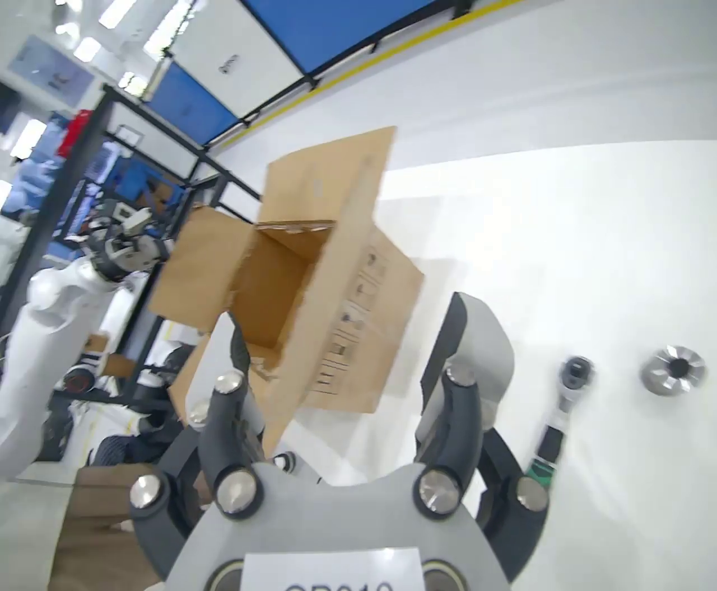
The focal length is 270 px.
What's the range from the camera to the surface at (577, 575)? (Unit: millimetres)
About 223 millimetres.

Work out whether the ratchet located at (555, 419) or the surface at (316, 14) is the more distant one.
The more distant is the surface at (316, 14).

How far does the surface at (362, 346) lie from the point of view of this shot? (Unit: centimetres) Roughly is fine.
About 37 centimetres from the camera.

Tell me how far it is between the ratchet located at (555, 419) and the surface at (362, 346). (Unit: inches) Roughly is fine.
About 9 inches, straight-line.

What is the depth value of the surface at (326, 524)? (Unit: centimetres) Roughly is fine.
Its depth is about 6 centimetres.

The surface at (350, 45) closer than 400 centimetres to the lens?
Yes.

